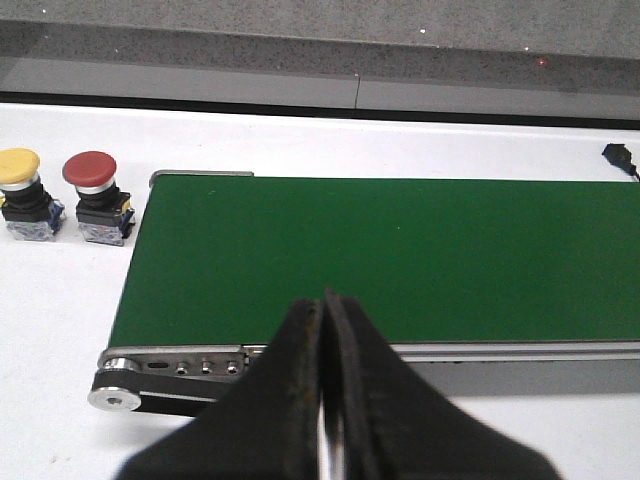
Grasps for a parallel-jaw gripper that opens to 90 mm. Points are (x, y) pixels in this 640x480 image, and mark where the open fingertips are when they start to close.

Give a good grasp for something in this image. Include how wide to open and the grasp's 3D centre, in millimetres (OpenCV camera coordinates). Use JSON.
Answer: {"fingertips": [[58, 205], [137, 184]], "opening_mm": 60, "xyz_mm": [-180, -19, 400]}

